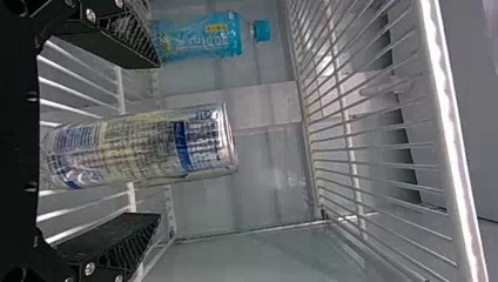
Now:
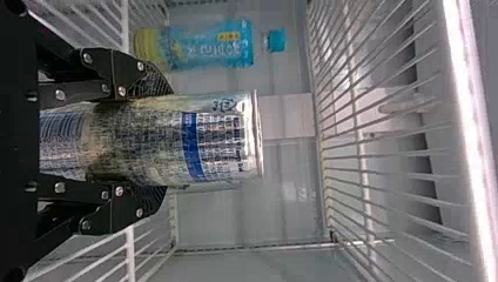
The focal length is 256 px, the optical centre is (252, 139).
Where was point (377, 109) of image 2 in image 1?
[358, 92]
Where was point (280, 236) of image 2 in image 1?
[274, 218]
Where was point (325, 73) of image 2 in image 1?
[308, 61]
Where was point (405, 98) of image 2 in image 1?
[382, 80]
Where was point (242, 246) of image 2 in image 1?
[239, 230]
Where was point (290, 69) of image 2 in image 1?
[274, 58]
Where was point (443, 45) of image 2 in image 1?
[418, 28]
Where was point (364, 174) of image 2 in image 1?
[351, 151]
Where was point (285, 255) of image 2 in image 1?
[281, 234]
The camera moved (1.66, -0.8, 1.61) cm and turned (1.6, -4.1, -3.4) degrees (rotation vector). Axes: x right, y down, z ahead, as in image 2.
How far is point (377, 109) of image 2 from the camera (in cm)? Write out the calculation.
In image 1: (358, 92)
Lens distortion: small
Corrected for the turn = (358, 92) rotated by (-1.6, 4.1, 3.4) degrees = (382, 105)
Disparity in x = 382 - 377 = 5 px, too small to triangulate
Estimated depth: about 47.6 cm
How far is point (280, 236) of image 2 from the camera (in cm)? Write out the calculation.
In image 1: (274, 218)
Lens distortion: small
Corrected for the turn = (274, 218) rotated by (-1.6, 4.1, 3.4) degrees = (288, 228)
Disparity in x = 288 - 280 = 8 px, too small to triangulate
Estimated depth: about 47.0 cm
